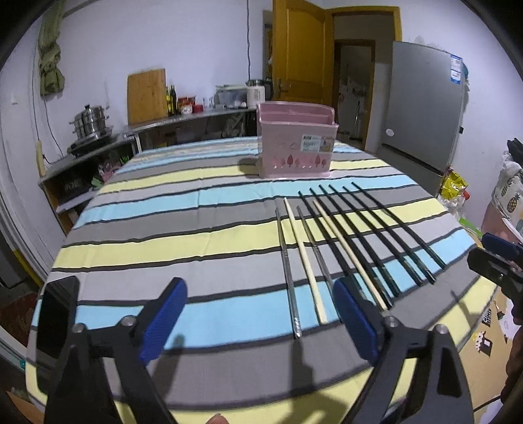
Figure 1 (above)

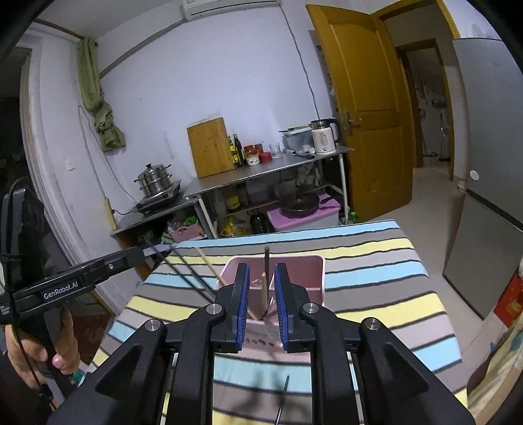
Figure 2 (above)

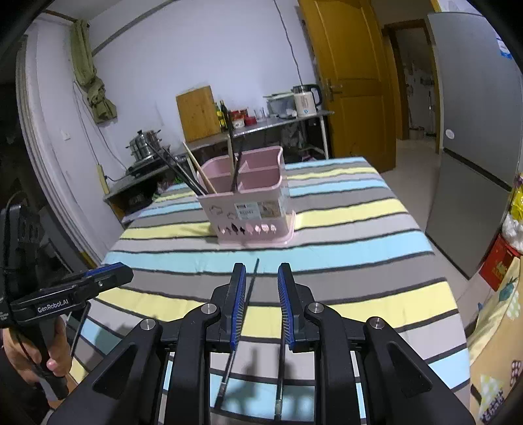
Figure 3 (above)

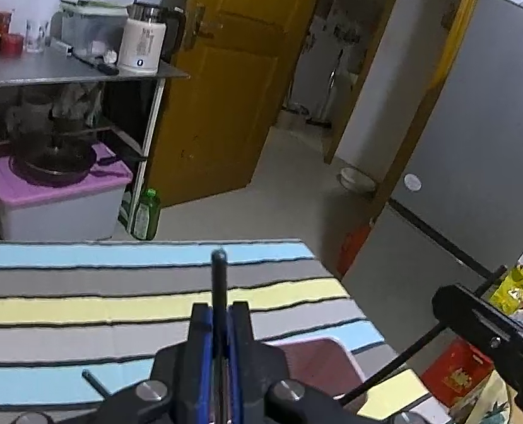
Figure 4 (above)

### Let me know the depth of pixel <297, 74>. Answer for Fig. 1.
144.7 centimetres

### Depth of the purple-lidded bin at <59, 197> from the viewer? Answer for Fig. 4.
119.3 centimetres

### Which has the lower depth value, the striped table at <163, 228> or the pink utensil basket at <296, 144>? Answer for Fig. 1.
the striped table

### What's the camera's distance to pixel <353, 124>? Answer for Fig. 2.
127.9 centimetres

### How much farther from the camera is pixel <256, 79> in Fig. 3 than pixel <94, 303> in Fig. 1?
129.1 centimetres

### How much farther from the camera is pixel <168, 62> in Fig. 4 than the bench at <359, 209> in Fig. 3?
107.5 centimetres

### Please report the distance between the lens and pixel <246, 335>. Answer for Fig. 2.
27.3 centimetres

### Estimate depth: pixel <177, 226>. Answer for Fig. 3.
47.5 centimetres

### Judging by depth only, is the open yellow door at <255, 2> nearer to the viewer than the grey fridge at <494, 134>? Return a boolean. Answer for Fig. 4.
false

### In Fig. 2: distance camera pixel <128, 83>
116.6 centimetres

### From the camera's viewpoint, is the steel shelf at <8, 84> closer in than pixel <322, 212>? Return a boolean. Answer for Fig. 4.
true

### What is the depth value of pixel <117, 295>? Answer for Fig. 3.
32.4 centimetres

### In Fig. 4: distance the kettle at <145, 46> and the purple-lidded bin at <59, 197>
59.0 centimetres

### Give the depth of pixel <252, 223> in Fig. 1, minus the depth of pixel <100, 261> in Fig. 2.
13.3 centimetres

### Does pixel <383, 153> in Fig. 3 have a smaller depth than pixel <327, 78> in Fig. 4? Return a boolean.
true

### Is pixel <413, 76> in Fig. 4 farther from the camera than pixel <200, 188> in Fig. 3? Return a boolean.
true

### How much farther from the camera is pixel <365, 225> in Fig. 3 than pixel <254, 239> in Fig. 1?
7.2 centimetres

